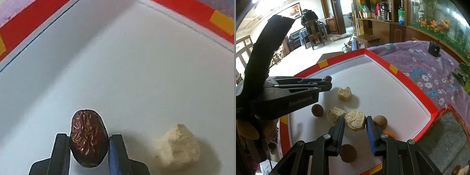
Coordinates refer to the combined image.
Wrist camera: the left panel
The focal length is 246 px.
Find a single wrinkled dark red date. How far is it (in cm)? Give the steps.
Location: (89, 137)
Edge pixels: (89, 109), (89, 168)
Size in pixels = 168 - 109 = 59 px
Actual size: about 3.0 cm
Distance = focal length * actual size / size in pixels = 246 * 3.0 / 59 = 12.5 cm
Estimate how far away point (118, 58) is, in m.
0.173
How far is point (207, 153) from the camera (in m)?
0.138
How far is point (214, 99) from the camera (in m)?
0.160
